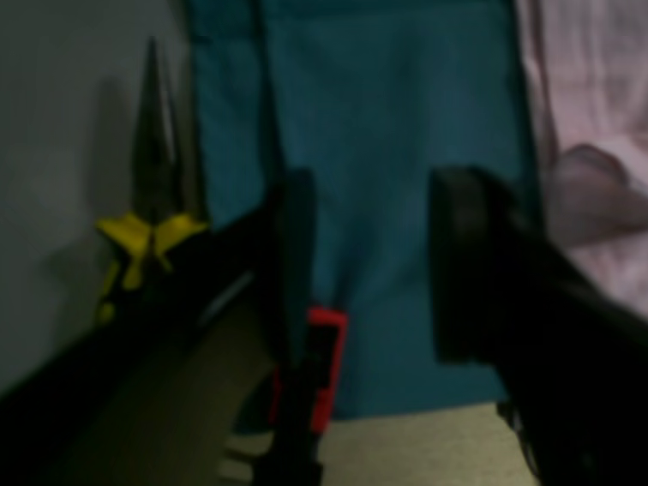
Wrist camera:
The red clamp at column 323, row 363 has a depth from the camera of 20.3 centimeters.
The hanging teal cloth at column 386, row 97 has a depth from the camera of 20.1 centimeters.
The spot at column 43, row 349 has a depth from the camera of 22.8 centimeters.
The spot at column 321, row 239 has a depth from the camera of 20.8 centimeters.
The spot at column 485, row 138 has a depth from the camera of 19.9 centimeters.
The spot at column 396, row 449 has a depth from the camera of 21.8 centimeters.
